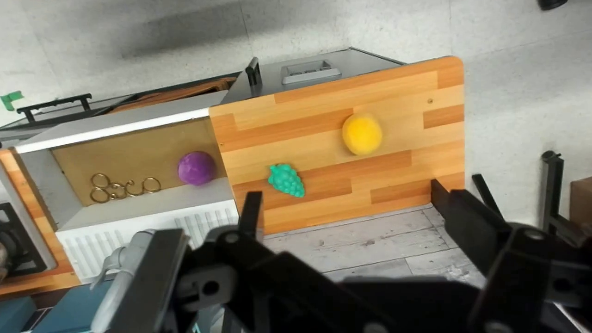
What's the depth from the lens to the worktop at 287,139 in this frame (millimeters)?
549mm.
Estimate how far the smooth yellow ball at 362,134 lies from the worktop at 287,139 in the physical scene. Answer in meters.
About 0.12m apart.
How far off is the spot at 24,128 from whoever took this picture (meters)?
0.87m, roughly.
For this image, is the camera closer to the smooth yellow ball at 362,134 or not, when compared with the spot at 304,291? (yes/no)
no
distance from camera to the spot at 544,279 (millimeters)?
89mm from the camera.
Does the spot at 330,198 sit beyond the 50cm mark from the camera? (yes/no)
yes
